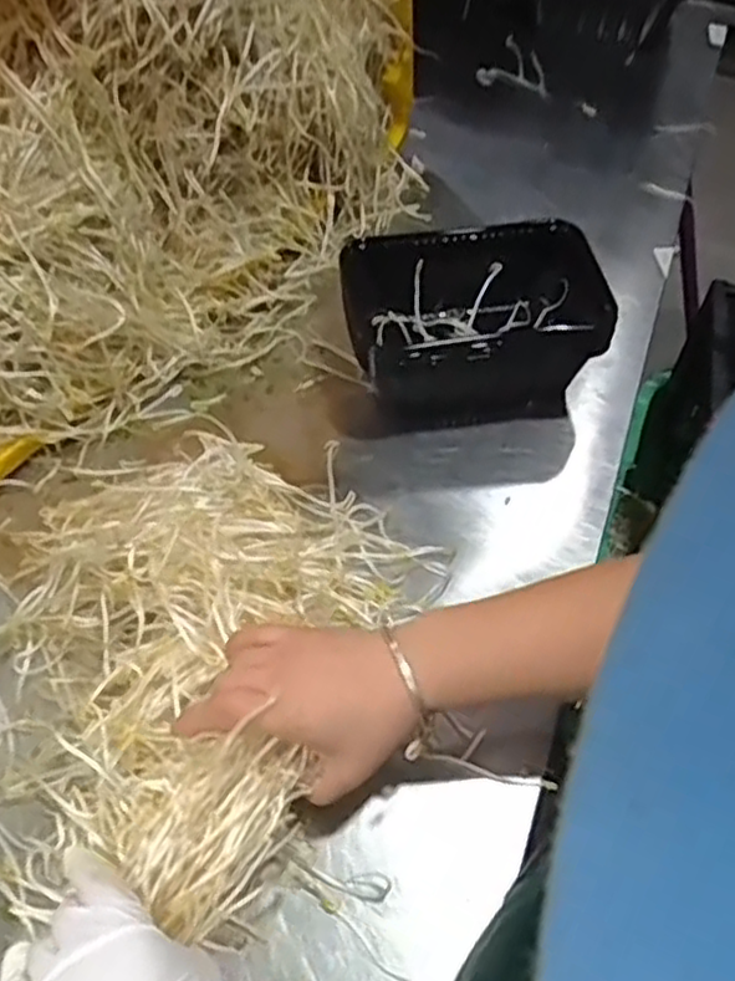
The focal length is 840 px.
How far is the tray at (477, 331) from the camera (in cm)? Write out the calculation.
Edge pixels: (343, 315), (617, 315)
Physical size ≈ 20.4 cm
Size in the image = 617 - 343 = 274 px
Depth = focal length * physical size / size in the image = 840 * 20.4 / 274 = 62.5 cm
